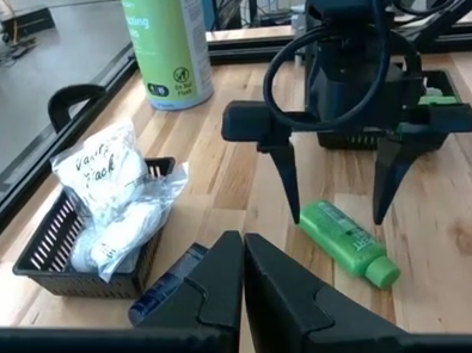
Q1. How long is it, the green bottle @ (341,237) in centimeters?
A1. 9.9 centimetres

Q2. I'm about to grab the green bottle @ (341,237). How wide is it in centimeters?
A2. 3.6 centimetres

